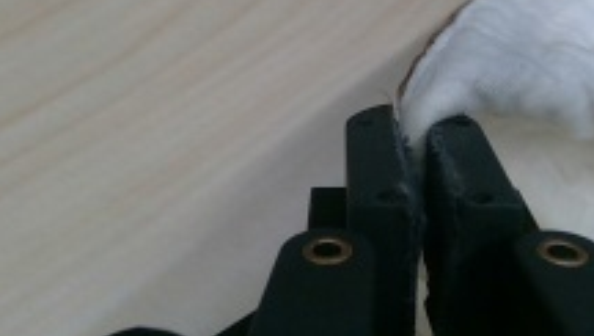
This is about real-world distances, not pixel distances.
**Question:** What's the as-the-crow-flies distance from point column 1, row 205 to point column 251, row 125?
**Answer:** approx. 8.1 centimetres

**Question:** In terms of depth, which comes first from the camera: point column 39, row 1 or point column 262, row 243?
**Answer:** point column 262, row 243

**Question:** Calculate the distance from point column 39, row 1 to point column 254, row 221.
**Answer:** approx. 12.7 centimetres

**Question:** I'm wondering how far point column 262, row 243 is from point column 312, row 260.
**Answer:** approx. 12.0 centimetres

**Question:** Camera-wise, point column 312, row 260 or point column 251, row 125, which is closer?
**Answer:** point column 312, row 260

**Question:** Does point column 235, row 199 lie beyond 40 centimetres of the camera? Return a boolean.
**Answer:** false

